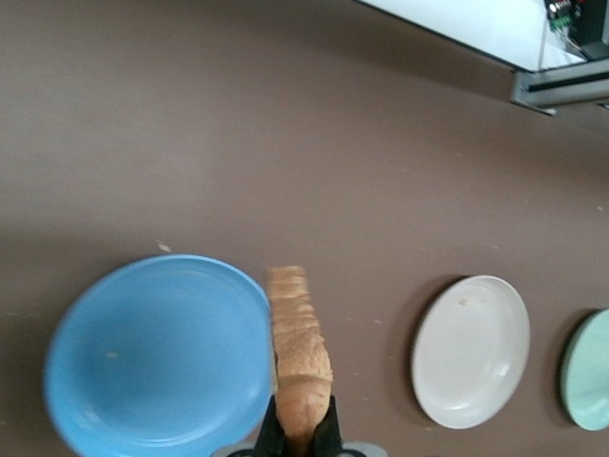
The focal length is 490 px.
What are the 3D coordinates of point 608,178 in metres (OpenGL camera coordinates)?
(0.472, 0.077, -0.724)

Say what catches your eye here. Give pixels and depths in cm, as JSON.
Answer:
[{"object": "slice", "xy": [299, 345], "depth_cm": 15.9}]

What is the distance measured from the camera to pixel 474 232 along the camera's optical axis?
605 mm

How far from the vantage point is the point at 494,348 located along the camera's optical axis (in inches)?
24.81

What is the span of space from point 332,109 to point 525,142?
11.74 inches

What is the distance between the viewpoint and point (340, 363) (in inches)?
20.99

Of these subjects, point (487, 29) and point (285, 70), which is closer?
point (285, 70)

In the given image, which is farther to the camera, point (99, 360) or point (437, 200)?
point (437, 200)

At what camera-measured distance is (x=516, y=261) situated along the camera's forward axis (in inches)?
25.42

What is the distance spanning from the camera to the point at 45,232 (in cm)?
39.5

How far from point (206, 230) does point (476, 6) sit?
1.376 ft

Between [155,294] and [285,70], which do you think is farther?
[285,70]

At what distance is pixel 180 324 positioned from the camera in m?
0.444

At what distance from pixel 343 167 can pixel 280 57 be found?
0.125 metres

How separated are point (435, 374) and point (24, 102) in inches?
19.79

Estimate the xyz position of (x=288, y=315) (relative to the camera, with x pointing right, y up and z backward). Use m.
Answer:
(-0.006, -0.032, -0.180)

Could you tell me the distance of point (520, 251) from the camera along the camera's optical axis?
0.648m

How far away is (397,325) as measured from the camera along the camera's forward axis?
56.2cm
